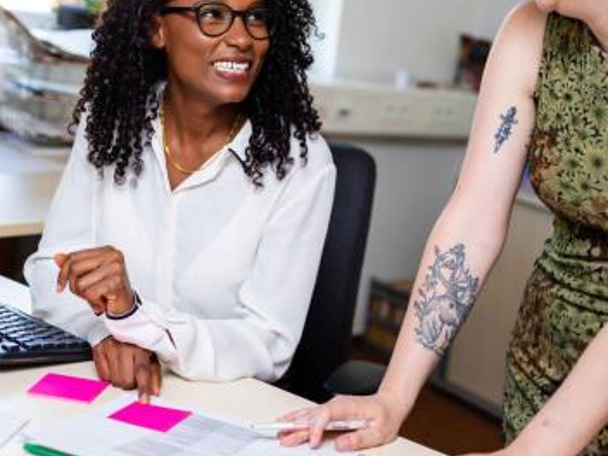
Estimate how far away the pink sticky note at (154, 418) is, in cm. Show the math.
Endpoints: (109, 417), (190, 411)
True size ~ 9.6 cm
Size in the image = sqrt((190 - 109)**2 + (417 - 411)**2) = 81 px
Focal length ~ 1150 px
Distance from the camera = focal length * true size / size in the image = 1150 * 9.6 / 81 = 136.3 cm
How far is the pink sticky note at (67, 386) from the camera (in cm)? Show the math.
Endpoints: (33, 382), (102, 393)
True size ~ 8.6 cm
Size in the image = sqrt((102 - 33)**2 + (393 - 382)**2) = 70 px
Distance from the camera = focal length * true size / size in the image = 1150 * 8.6 / 70 = 141.3 cm
